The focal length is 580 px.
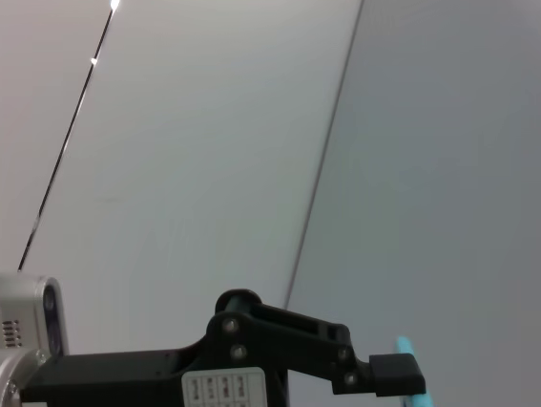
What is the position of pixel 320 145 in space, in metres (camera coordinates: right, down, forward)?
(0.076, -0.089, 0.886)

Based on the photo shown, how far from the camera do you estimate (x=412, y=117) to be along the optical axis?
756 mm

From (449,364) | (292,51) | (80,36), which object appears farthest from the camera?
(292,51)

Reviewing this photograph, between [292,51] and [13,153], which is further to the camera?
[292,51]

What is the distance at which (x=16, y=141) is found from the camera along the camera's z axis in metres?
0.685

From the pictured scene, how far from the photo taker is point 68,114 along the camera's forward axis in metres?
0.720

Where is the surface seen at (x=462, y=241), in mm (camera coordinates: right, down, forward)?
(210, 41, 632)

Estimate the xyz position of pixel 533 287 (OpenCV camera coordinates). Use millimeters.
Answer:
(252, 80, 552)

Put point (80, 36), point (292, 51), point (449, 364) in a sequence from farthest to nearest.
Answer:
point (292, 51) > point (80, 36) > point (449, 364)

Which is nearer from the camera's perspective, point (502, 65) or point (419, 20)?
point (502, 65)

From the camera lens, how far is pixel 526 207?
58.5cm

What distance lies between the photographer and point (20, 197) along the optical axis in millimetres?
687

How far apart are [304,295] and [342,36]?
16.25 inches

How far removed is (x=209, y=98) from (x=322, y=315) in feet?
1.103

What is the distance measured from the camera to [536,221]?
572 millimetres

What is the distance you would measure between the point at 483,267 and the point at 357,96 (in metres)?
0.358

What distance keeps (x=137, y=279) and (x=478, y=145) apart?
447mm

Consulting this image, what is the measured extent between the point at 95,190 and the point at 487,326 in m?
0.482

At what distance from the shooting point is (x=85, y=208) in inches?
28.47

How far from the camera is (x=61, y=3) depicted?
0.726m

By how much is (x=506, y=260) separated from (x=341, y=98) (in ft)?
1.317

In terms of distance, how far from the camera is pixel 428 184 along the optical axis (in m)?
0.696

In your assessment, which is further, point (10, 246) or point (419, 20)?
point (419, 20)
